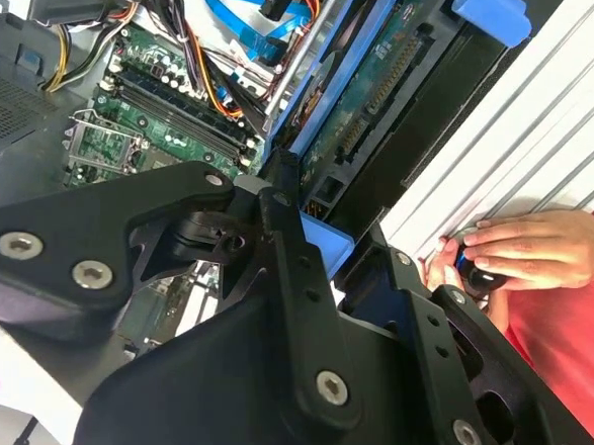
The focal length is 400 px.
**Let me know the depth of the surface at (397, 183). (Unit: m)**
0.124

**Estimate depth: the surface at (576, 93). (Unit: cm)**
39.9

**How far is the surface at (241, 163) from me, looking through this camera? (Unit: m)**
0.411

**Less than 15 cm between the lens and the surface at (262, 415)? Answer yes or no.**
Yes

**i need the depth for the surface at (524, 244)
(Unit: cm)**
42.2

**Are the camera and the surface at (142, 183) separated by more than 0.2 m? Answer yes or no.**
No

